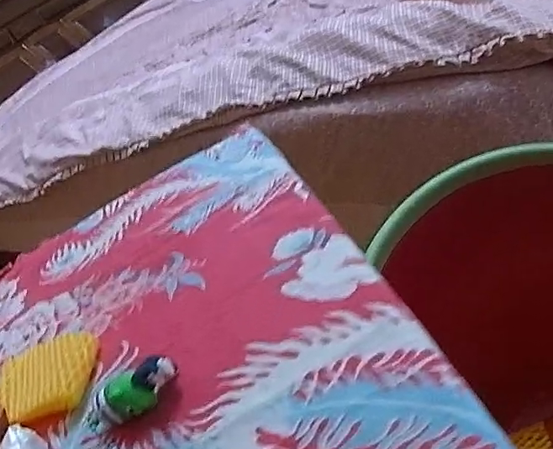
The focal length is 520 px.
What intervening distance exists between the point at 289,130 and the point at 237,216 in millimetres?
478

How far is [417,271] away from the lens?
1.092 ft

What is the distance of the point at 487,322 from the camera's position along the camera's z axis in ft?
1.21

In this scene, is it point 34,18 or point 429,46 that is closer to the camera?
point 429,46

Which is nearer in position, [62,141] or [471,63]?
[471,63]

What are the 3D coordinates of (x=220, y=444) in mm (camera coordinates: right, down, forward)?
(-23, 89, 195)

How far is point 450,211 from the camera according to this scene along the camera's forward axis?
330 millimetres

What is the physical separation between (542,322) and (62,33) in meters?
2.53

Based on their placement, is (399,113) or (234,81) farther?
(234,81)

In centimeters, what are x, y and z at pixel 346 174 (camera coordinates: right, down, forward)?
(10.5, -7.9, 78.4)

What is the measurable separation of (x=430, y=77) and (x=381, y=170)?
0.16 m

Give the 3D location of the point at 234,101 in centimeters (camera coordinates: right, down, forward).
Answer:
(-6.8, -21.2, 86.5)

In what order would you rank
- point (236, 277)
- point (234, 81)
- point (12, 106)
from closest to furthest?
point (236, 277) < point (234, 81) < point (12, 106)

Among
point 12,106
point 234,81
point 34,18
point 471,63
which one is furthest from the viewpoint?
point 34,18

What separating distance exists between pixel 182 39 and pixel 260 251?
58.66 inches

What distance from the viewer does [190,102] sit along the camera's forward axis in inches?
37.29

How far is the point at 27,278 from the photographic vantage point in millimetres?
430

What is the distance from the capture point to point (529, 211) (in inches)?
12.82

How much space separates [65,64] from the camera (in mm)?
2020

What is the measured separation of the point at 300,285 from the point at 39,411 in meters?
0.16

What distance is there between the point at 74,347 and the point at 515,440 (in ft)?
1.09

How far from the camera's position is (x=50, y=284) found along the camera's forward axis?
396 millimetres

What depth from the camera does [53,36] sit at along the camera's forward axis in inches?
89.34
